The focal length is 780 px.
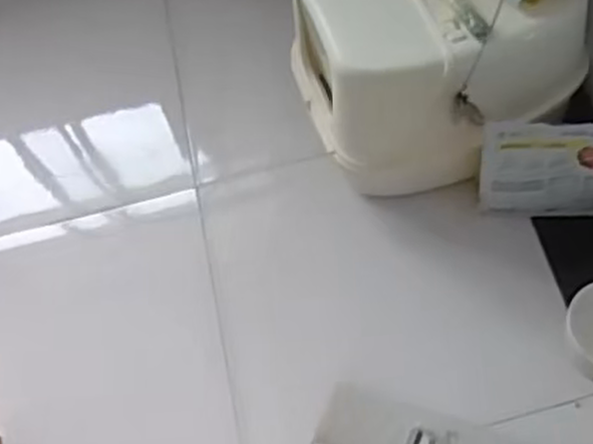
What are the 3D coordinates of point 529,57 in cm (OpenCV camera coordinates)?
(38.2, -27.1, 124.1)

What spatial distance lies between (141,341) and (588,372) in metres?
0.817

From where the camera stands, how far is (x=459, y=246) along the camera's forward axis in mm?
1459

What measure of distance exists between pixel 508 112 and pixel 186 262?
2.503 feet

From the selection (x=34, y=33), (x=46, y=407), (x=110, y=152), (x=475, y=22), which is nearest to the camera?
(x=475, y=22)

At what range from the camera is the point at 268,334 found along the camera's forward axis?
58.39 inches

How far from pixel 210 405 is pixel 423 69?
676 mm

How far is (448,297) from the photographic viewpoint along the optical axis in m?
1.442

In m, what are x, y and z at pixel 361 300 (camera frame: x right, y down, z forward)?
(0.125, 0.147, 1.481)

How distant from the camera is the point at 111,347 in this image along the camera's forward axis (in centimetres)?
153.5

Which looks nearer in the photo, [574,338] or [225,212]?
[574,338]

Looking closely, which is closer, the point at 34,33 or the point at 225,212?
the point at 225,212

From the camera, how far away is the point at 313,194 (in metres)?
1.526

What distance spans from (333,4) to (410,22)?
0.449ft

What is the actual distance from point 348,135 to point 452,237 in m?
0.292

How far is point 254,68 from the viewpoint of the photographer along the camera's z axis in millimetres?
2070

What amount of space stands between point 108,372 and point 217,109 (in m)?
0.852

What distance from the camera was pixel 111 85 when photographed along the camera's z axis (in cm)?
204.2

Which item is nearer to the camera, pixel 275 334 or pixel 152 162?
pixel 275 334

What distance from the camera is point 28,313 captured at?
64.86 inches

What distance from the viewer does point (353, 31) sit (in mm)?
1272

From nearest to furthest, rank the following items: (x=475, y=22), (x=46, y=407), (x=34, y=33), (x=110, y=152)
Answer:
(x=475, y=22) → (x=46, y=407) → (x=34, y=33) → (x=110, y=152)

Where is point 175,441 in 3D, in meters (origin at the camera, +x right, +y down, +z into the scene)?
(-0.197, 0.365, 1.369)
